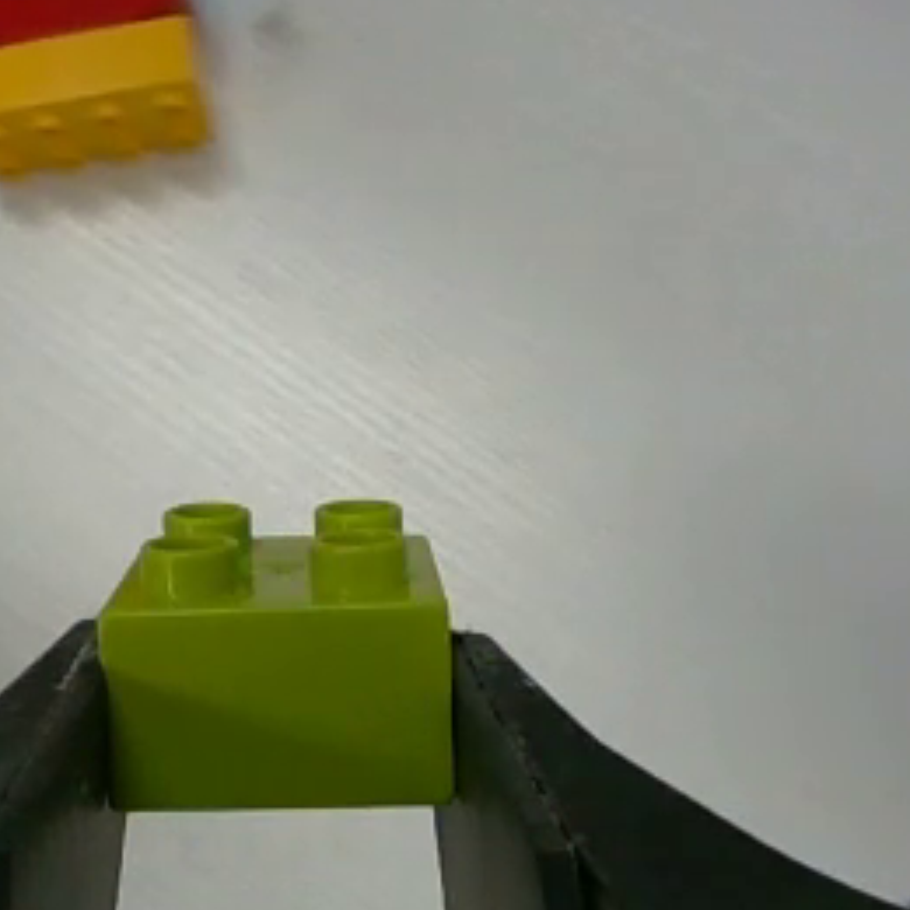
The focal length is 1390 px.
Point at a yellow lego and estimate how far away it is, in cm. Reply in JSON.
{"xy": [106, 92], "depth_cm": 34.6}
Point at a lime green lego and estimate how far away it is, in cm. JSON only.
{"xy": [278, 670], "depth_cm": 12.1}
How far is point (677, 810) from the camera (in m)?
0.092
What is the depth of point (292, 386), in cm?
35.0
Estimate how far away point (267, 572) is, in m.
0.137
